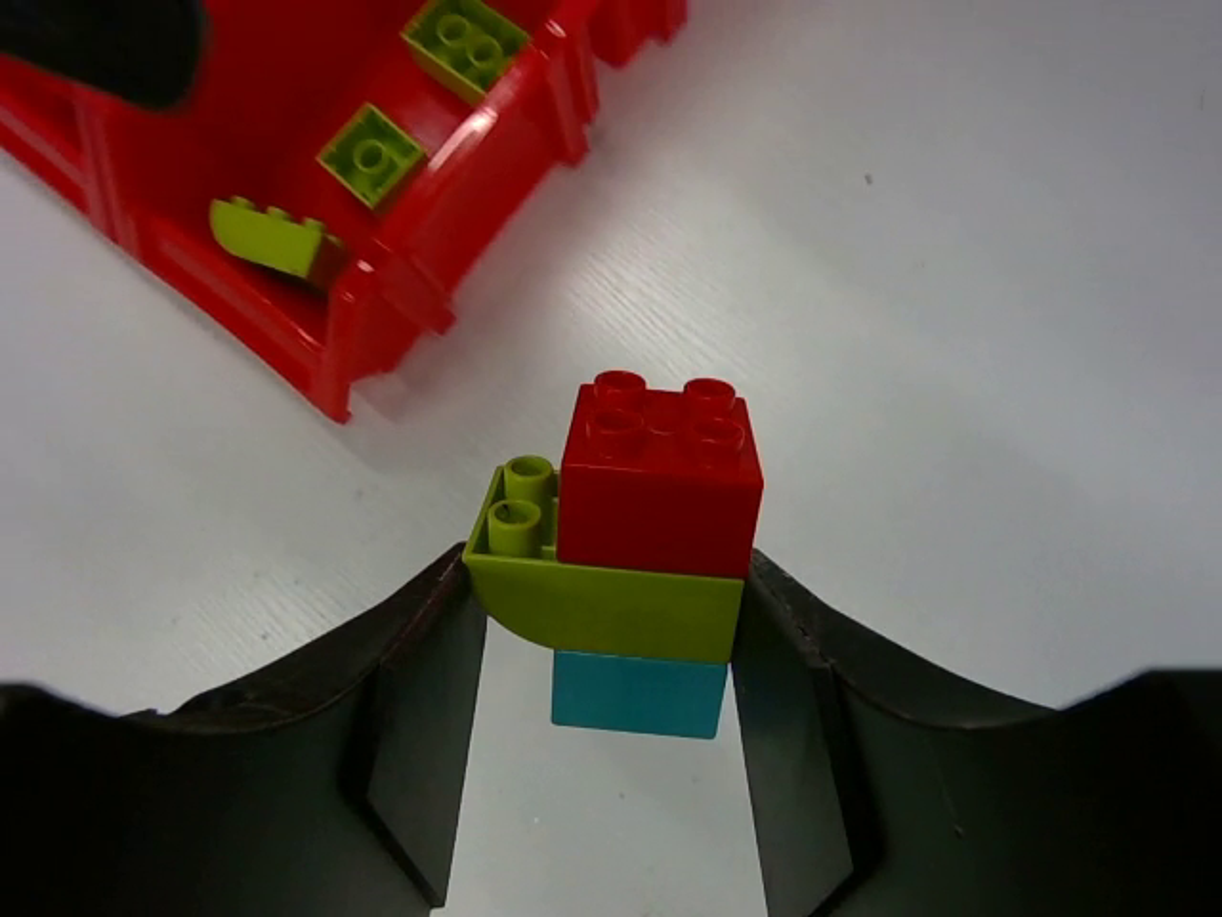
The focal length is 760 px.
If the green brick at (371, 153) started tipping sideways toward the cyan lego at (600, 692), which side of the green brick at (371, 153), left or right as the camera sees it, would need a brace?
right
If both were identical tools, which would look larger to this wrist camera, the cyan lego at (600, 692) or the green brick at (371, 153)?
the cyan lego
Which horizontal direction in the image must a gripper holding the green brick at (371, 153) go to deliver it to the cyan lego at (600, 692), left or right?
right
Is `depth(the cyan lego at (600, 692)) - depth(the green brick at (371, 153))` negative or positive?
negative
